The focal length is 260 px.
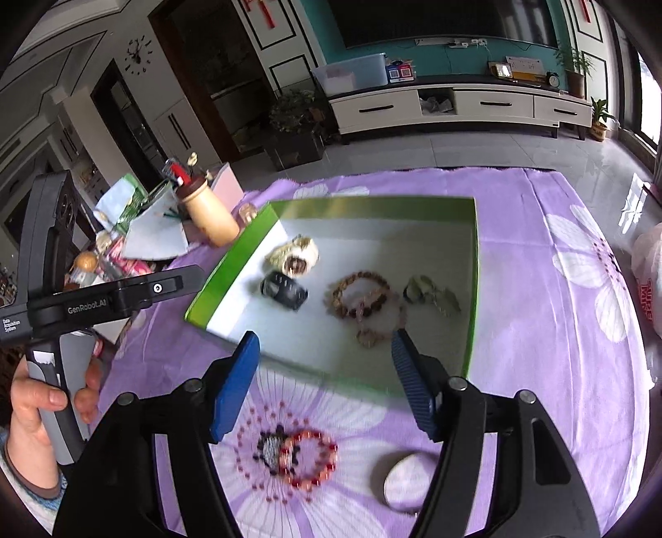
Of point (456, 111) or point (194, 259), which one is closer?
point (194, 259)

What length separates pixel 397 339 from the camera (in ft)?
0.36

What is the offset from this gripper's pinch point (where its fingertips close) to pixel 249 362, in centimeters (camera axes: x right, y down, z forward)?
(-3.5, 0.5, -2.5)

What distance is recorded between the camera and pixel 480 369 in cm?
18.7

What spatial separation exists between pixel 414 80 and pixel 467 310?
5.647 ft

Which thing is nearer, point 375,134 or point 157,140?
point 375,134

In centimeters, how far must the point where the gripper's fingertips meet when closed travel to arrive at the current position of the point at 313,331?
14.9

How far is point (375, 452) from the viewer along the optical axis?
172mm

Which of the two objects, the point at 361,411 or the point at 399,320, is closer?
the point at 361,411

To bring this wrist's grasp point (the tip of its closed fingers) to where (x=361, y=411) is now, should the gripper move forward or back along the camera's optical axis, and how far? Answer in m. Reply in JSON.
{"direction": "forward", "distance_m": 0.072}

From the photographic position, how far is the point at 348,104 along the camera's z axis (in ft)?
4.78

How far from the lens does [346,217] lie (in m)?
0.32

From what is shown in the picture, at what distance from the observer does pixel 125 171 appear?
2.65 m

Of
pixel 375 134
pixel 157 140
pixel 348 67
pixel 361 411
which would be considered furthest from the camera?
pixel 157 140

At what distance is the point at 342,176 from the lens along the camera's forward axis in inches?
19.05

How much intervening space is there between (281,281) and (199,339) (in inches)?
6.65

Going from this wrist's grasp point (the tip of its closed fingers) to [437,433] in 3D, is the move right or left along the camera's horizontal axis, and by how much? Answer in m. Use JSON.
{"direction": "right", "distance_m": 0.034}

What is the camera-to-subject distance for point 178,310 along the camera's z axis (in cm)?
37.8

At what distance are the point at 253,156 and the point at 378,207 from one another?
2.43 metres

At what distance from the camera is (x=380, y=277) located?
286 millimetres

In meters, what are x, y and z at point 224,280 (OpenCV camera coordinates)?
(-0.128, 0.013, 0.298)

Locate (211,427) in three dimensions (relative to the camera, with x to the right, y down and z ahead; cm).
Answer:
(-3.6, 4.9, 6.3)

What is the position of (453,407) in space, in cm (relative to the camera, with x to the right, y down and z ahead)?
(4.0, 4.4, 6.5)

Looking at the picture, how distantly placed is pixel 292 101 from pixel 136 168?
2.86 meters

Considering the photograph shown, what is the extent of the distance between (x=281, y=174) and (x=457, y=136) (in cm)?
127.1

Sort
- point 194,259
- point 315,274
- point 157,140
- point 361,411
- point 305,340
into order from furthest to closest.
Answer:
1. point 157,140
2. point 194,259
3. point 315,274
4. point 305,340
5. point 361,411
